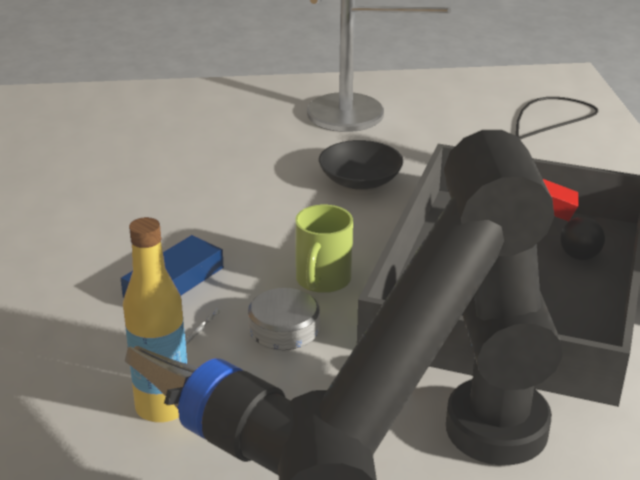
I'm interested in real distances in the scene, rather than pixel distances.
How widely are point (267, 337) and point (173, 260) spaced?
18.9 centimetres

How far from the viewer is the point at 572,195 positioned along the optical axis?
1375mm

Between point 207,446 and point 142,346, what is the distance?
0.127 metres

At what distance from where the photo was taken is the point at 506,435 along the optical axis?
3.476ft

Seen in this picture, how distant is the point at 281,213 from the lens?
1484mm

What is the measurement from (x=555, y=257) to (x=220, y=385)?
61.6 centimetres

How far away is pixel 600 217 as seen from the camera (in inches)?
58.01

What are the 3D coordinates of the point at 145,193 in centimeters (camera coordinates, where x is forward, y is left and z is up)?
(152.9, 25.5, 6.8)

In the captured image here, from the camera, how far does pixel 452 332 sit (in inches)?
45.95

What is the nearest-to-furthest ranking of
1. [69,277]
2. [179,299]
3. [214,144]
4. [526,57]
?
[179,299]
[69,277]
[214,144]
[526,57]

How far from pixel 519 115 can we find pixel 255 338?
2.379 ft

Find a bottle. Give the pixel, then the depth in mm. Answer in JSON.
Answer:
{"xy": [152, 316], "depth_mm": 1048}

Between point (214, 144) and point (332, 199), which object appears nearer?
point (332, 199)

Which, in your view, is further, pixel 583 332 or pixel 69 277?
pixel 69 277

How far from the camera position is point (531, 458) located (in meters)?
1.073

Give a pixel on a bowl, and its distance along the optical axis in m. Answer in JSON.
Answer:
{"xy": [360, 163], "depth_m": 1.595}

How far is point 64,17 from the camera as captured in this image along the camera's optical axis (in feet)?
13.616

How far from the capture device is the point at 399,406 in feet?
2.945

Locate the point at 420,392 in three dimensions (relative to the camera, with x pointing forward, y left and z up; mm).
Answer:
(1166, -112, -170)
